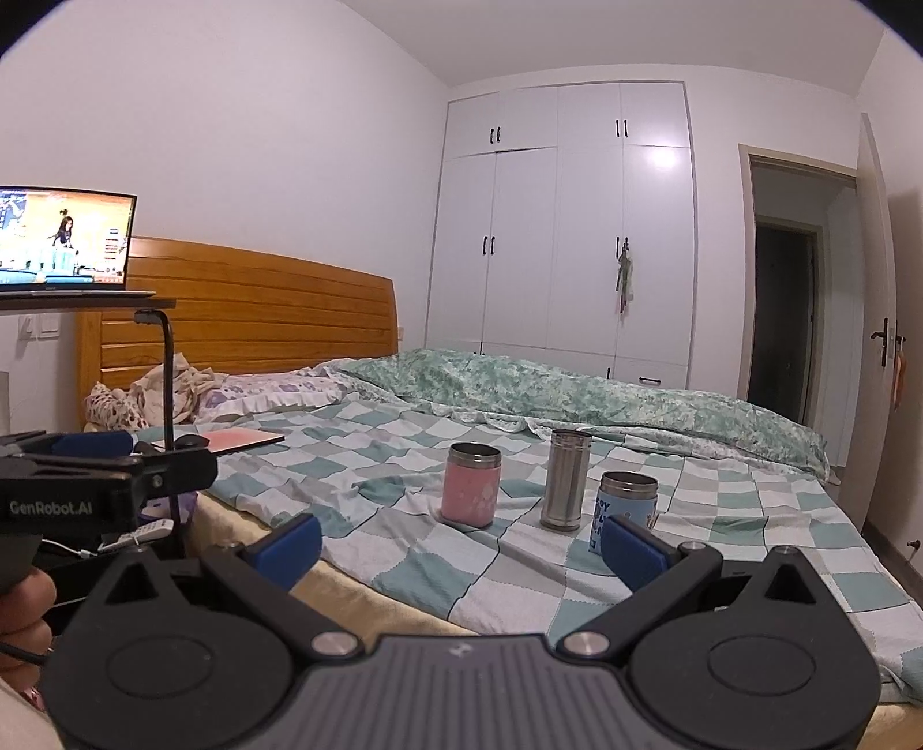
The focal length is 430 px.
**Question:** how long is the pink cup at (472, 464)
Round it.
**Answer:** Roughly 0.12 meters at its longest.

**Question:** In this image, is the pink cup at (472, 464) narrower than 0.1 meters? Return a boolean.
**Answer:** True

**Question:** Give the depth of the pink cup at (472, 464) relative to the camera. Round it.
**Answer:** Maybe 0.60 meters.

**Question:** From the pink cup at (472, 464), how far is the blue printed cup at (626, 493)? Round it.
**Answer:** Just about 0.21 meters.

